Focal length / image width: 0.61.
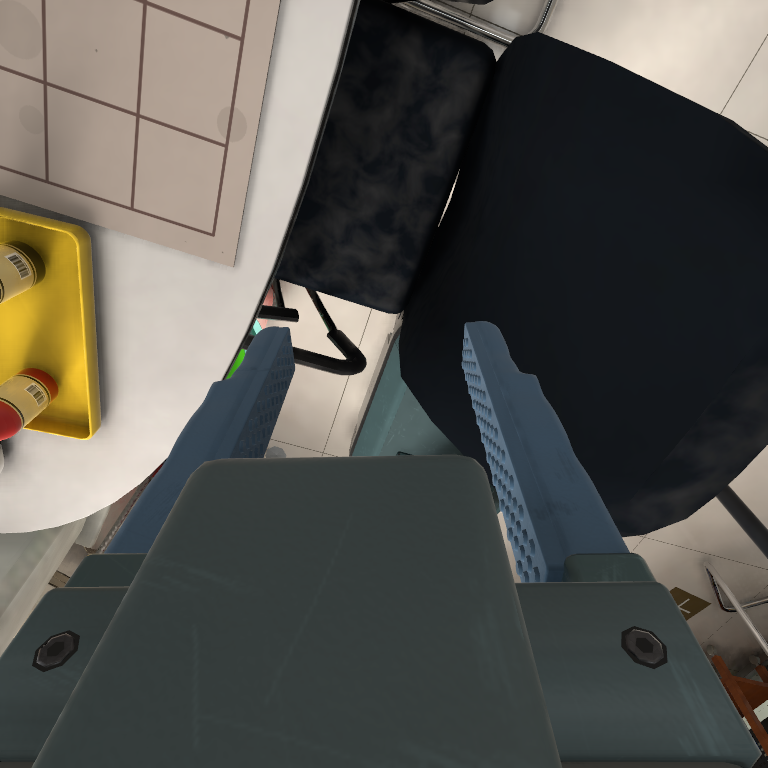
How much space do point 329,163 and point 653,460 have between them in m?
0.60

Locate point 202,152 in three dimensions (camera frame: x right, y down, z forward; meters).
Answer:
(-0.156, -0.199, 0.416)

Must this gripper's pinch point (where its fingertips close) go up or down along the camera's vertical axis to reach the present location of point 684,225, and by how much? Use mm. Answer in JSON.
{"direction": "up", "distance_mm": 81}

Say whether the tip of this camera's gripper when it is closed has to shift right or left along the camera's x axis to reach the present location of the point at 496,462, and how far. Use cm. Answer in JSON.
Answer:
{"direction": "right", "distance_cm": 2.8}

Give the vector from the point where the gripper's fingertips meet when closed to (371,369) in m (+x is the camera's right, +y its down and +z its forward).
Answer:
(-0.034, -0.029, 1.244)

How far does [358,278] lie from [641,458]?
569 millimetres

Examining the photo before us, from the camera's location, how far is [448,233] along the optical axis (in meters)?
0.77

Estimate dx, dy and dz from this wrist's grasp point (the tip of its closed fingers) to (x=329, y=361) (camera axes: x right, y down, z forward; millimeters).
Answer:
(-70, -17, 474)

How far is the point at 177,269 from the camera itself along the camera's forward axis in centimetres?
47.2

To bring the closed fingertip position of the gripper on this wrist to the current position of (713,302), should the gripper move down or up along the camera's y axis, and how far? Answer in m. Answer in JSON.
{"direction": "up", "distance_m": 0.033}

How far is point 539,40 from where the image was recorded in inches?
17.80

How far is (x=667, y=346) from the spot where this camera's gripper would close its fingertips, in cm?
21.8

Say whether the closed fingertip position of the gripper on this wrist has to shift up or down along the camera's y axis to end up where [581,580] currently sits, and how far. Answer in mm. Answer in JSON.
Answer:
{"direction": "down", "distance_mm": 43}

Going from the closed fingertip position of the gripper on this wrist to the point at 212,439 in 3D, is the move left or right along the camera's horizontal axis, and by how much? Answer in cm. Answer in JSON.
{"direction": "left", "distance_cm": 3.6}

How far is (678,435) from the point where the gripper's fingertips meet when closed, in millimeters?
216

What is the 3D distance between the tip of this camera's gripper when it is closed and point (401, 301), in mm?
655

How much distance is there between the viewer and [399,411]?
1175 mm

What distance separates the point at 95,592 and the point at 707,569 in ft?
7.35

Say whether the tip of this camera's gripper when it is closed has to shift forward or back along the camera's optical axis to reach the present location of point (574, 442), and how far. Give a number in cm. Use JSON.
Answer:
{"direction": "forward", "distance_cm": 18.3}

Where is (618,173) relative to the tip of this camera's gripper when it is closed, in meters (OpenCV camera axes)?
(0.166, -0.134, 0.170)
